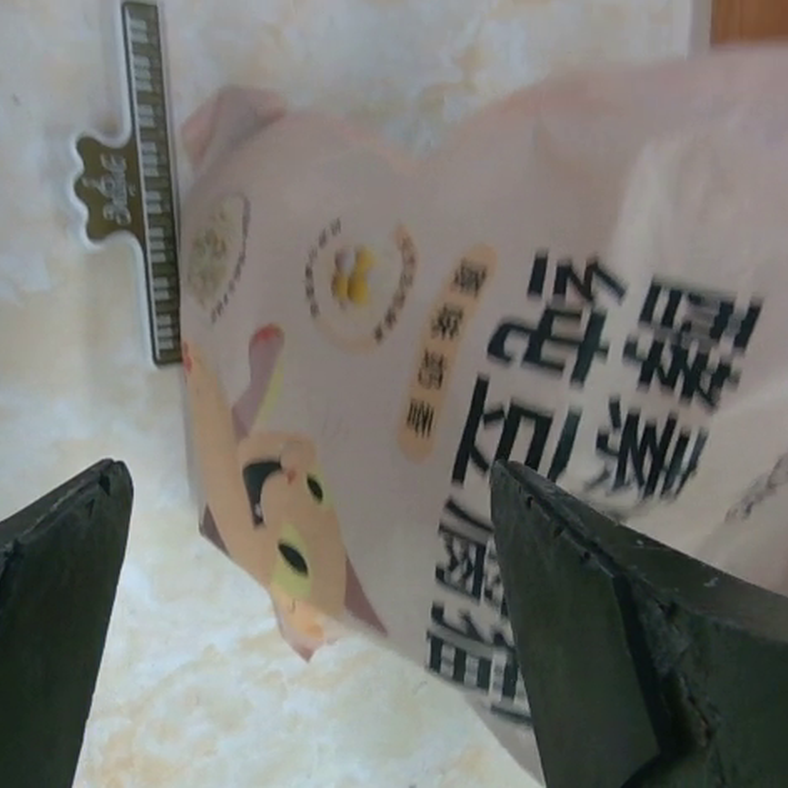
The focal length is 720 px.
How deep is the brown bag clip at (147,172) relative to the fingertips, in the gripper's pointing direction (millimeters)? 172 millimeters
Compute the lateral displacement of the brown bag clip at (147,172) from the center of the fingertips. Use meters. 0.065 meters left
